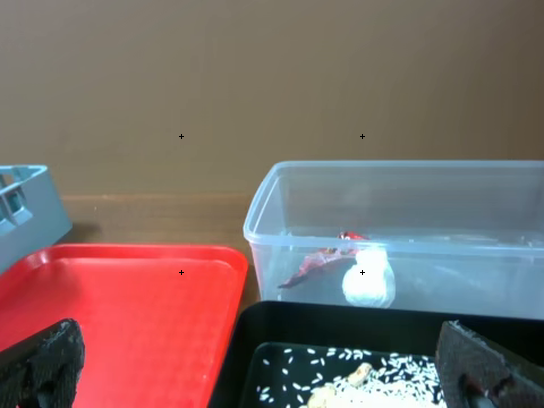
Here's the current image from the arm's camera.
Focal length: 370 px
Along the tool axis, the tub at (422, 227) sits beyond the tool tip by 33.2 cm.
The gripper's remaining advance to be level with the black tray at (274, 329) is 18.1 cm.
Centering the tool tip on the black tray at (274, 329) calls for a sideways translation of 1.3 cm right.
